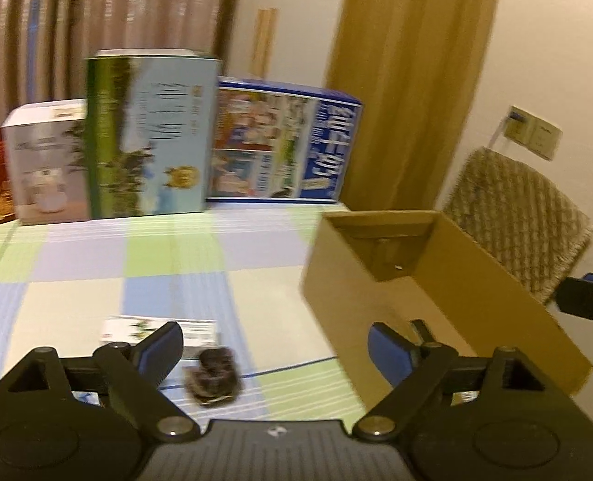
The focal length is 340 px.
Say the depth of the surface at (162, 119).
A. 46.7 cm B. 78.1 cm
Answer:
A.
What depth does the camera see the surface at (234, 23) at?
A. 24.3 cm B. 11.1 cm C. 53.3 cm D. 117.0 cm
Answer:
D.
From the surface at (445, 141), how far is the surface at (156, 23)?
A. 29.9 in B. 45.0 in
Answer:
B.
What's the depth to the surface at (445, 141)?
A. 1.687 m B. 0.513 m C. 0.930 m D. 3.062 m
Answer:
C.
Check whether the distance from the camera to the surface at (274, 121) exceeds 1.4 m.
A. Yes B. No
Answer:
B.
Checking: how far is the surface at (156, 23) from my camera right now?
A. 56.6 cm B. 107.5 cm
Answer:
B.
